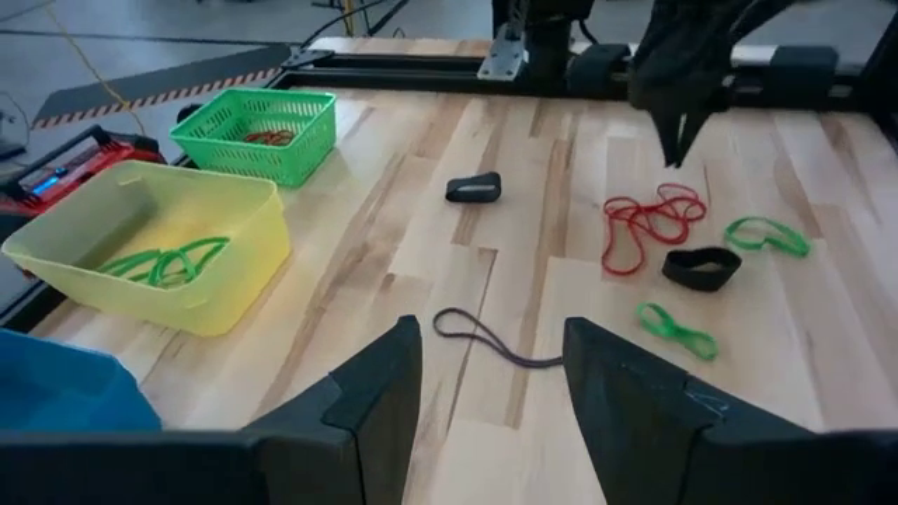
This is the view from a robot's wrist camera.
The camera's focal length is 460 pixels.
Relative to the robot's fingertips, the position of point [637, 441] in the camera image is lower.
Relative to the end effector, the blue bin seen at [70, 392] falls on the left.
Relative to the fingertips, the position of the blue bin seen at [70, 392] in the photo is lower.
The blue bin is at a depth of 319 millimetres.
